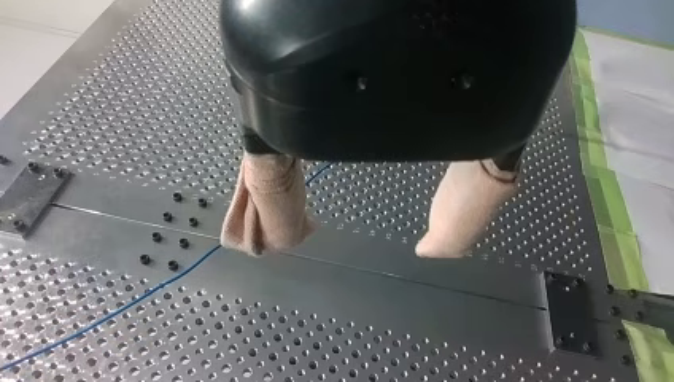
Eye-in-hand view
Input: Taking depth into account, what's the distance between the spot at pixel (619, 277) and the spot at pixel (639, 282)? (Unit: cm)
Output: 2.6 centimeters
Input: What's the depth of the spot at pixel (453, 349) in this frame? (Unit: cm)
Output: 50.2 centimeters
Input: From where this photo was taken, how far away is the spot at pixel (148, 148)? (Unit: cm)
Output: 61.9 centimeters
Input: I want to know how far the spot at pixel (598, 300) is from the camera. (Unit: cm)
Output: 56.7 centimeters
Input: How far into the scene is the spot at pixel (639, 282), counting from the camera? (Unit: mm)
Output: 592 millimeters
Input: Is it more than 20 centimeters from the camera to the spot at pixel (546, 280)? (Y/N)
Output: Y
